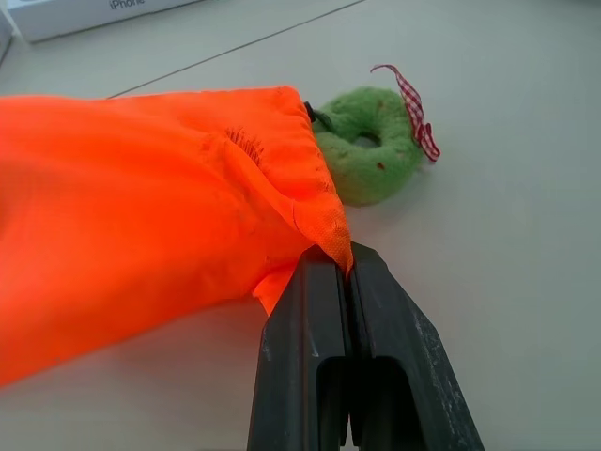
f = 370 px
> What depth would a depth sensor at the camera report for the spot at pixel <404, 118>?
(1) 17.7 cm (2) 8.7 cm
1
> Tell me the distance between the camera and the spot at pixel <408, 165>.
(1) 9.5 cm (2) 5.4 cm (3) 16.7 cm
3
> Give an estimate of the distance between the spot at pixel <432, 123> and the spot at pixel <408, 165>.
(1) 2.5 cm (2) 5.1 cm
2
